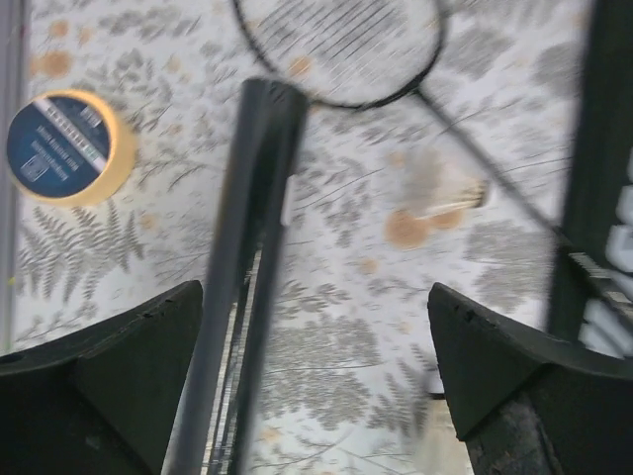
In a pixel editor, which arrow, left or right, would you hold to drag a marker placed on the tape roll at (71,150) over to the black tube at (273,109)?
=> Right.
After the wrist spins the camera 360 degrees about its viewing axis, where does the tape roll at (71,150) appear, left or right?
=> Left.
